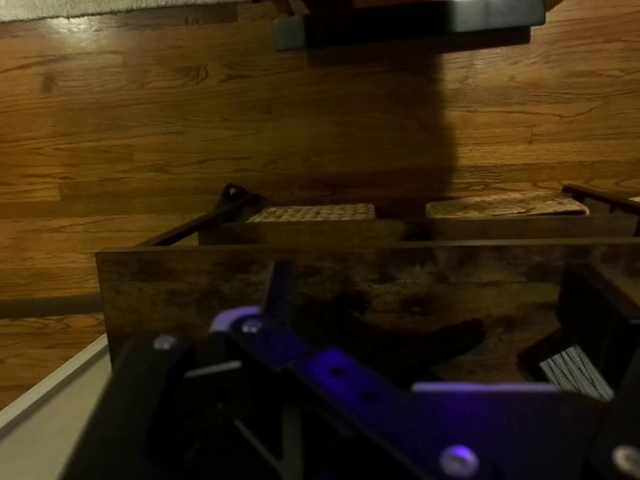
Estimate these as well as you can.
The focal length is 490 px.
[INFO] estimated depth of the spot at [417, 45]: 51.7 inches.
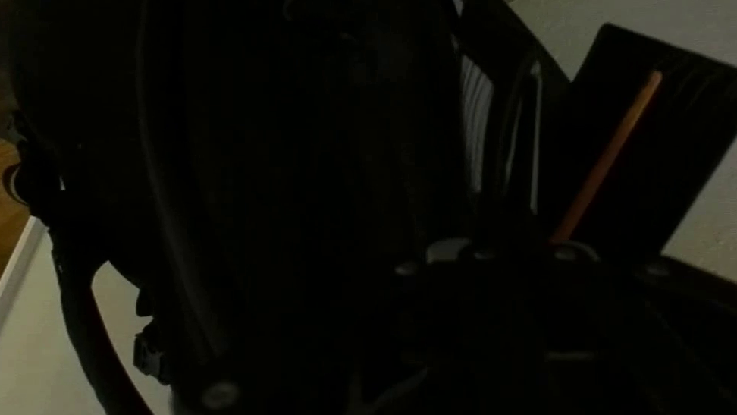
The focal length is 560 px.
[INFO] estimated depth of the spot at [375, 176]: 8.7 inches.
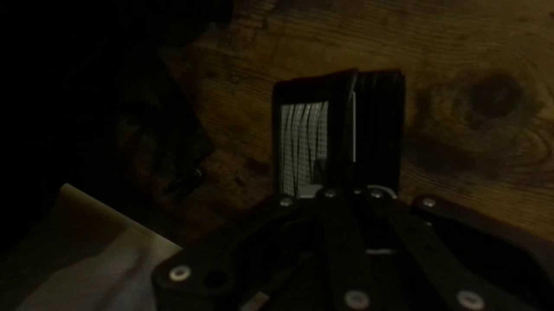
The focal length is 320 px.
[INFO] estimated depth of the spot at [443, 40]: 7.6 inches.
